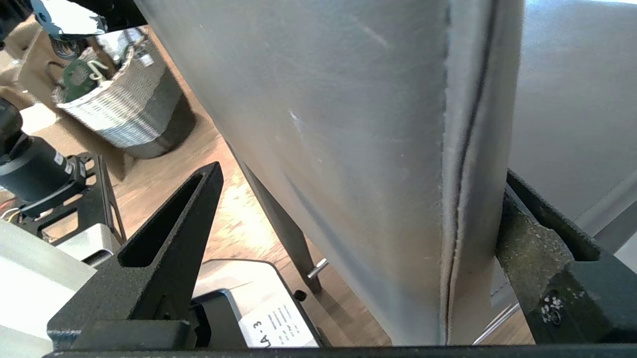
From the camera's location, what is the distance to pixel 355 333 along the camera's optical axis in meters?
0.74

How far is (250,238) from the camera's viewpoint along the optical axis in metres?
0.97

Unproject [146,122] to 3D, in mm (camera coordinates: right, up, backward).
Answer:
(-608, 196, -1097)

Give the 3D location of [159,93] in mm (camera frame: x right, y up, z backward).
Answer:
(-577, 303, -1125)

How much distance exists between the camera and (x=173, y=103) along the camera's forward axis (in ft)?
3.95

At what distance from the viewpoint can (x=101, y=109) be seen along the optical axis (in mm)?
987

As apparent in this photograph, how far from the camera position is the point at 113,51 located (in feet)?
3.52

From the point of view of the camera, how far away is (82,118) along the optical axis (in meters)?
0.99

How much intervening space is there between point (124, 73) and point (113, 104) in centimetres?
10.5

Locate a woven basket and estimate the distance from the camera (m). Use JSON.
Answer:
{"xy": [124, 115], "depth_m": 1.030}

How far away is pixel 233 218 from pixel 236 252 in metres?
0.12

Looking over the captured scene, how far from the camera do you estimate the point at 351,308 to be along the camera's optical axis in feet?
2.57

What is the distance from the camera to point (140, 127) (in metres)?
1.09

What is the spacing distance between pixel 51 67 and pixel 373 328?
1.25 meters
